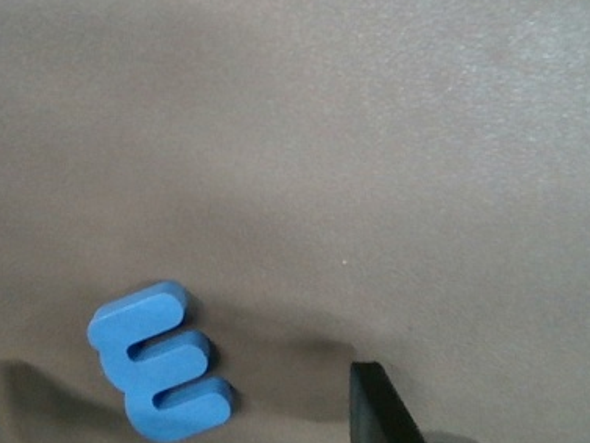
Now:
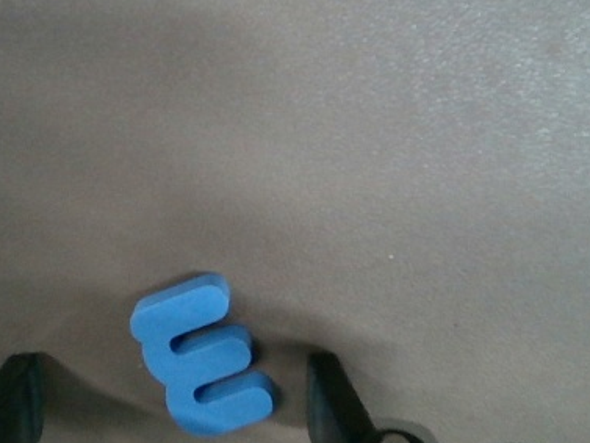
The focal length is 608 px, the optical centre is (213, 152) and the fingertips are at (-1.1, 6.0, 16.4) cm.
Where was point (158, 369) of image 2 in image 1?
[116, 377]
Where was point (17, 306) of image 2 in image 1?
out of view
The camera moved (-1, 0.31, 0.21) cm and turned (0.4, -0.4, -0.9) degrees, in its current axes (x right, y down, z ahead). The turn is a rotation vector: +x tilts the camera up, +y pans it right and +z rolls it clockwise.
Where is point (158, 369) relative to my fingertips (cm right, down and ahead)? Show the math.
Match in image 1: (116, 377)
Lens distortion: small
Corrected for the turn = (116, 377) rotated by (-0.4, 0.4, 0.9) degrees = (117, 380)
Parallax in x = 117 - 158 = -41 px
Pixels from centre = 117 - 213 = -96 px
Depth = (focal length · move right - pixels from centre · move ahead) / parallax = (608 · (-1) - (-96) · 0.21) / (-41) = (-608 - (-20.16)) / (-41) = -587.84 / (-41) = 14.3 cm
Right of the camera = (x - centre x) · depth / focal length = (158 - 213) · 14.3 / 608 = -1.3 cm
Down from the camera = (y - centre y) · depth / focal length = (369 - 152) · 14.3 / 608 = 5.1 cm
Offset = (right, down, depth) - fingertips = (-1.3, 5.1, 14.3) - (-1.1, 6.0, 16.4) = (-0.2, -0.9, -2.1) cm
Is that point where the fingertips would close? maybe
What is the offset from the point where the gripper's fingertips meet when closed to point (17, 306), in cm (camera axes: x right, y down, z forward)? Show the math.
Match in image 1: out of view, so can't triangulate
Depth by eye ≈ 14.8 cm
Right of the camera = (x - centre x) · depth / focal length = (17 - 213) · 14.8 / 608 = -4.8 cm
Down from the camera = (y - centre y) · depth / focal length = (306 - 152) · 14.8 / 608 = 3.7 cm
Offset = (right, down, depth) - fingertips = (-4.8, 3.7, 14.8) - (-1.1, 6.0, 16.4) = (-3.7, -2.3, -1.6) cm
Is that point where the fingertips would close? no
